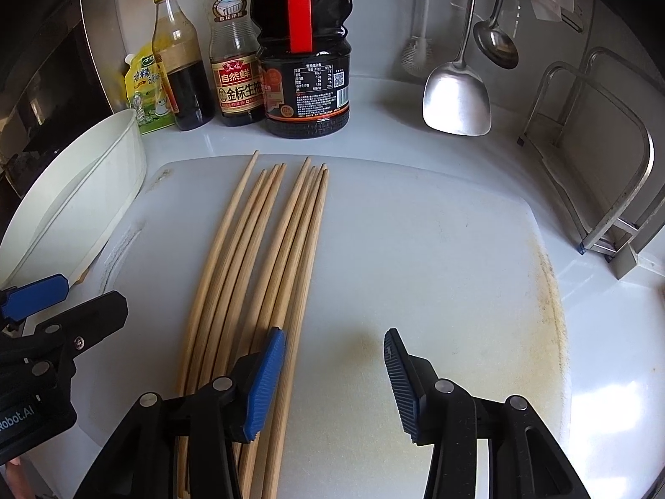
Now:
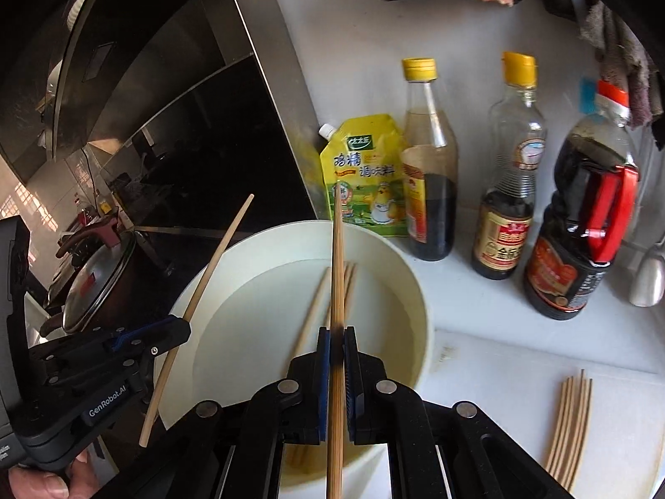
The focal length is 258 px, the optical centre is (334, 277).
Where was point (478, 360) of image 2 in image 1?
[186, 172]
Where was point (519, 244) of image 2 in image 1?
[244, 81]
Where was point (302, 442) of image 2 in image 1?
on the gripper
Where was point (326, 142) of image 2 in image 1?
[129, 67]
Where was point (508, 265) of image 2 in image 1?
[243, 105]
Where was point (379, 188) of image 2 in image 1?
[159, 88]
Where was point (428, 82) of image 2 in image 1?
out of view
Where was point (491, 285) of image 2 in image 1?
[235, 129]
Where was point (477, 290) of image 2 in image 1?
[219, 135]
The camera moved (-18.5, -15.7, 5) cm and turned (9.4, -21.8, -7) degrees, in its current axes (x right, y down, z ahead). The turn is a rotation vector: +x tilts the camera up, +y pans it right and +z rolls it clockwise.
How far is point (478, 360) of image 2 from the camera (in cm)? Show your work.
In image 1: (186, 172)
Lens distortion: too large to triangulate
Estimated depth: about 21.3 cm
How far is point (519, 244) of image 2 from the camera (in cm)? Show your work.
In image 1: (244, 81)
Lens distortion: too large to triangulate
Estimated depth: about 22.8 cm
